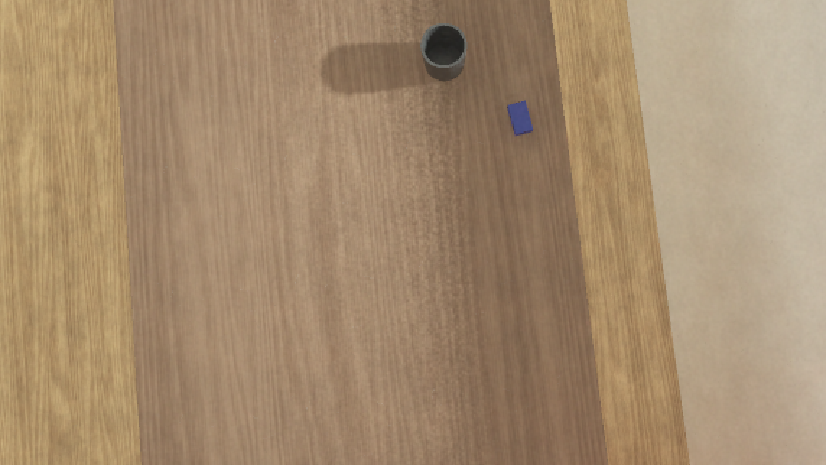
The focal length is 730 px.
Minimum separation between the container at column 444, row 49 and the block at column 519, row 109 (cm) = 8.8
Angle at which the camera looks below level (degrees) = 85
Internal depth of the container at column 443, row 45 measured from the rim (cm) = 7.2
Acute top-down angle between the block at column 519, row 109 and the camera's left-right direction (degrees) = 75
